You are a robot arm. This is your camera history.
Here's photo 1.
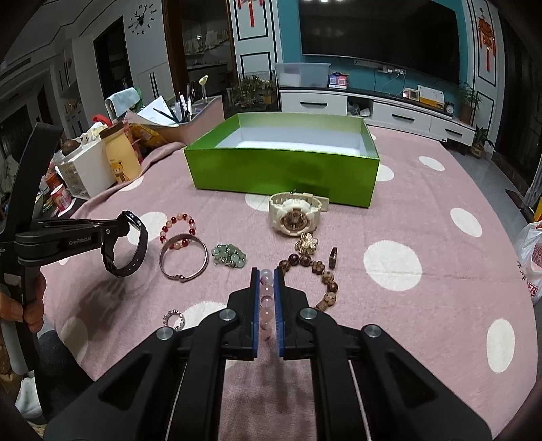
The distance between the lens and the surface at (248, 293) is 0.09 meters.
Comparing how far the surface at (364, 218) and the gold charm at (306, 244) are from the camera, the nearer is the gold charm at (306, 244).
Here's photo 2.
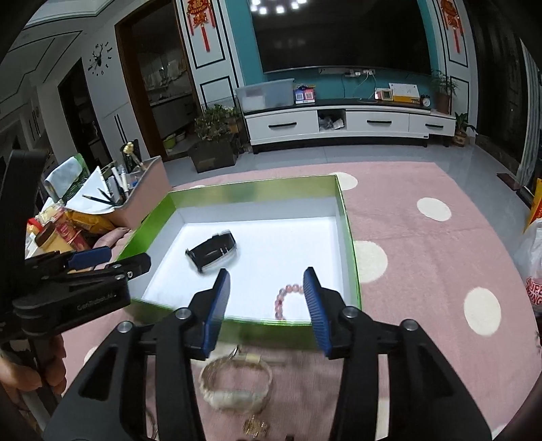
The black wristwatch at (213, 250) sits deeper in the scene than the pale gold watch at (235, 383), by 0.12 meters.
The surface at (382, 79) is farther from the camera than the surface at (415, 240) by 1.17 meters.
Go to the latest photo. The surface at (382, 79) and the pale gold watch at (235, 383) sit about 2.23 meters from each other.
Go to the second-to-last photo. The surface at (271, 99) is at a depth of 1.80 meters.
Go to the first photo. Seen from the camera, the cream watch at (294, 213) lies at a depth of 0.22 meters.
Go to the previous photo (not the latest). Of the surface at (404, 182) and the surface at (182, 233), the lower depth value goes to the surface at (182, 233).
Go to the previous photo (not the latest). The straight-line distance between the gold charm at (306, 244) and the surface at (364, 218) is 0.10 meters.
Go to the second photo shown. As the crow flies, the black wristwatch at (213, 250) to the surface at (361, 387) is 0.25 meters.
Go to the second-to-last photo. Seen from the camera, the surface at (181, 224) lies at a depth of 0.27 meters.
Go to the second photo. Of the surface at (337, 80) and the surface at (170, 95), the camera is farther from the surface at (170, 95).
